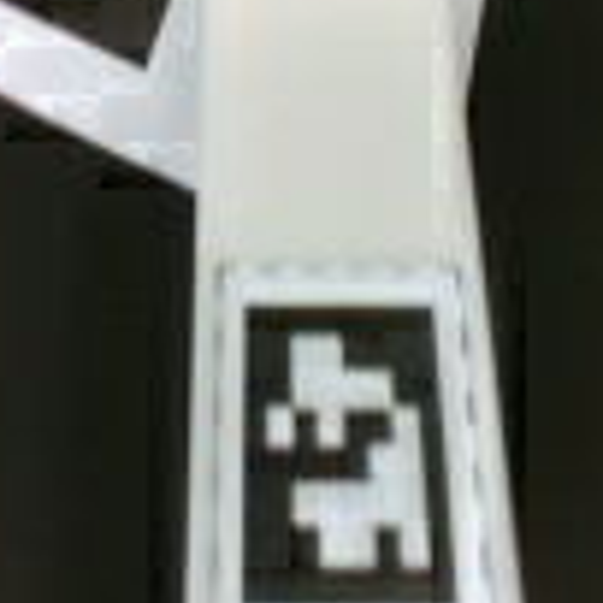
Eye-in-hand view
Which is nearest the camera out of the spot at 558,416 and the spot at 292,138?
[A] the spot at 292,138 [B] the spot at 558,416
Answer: [A] the spot at 292,138
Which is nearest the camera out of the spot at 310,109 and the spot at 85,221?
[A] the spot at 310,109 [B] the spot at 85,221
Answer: [A] the spot at 310,109
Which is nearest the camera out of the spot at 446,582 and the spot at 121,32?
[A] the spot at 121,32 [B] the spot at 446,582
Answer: [B] the spot at 446,582
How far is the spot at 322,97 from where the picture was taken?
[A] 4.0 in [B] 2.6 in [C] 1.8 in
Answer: [A] 4.0 in
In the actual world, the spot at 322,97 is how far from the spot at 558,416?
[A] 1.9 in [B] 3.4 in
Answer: [A] 1.9 in
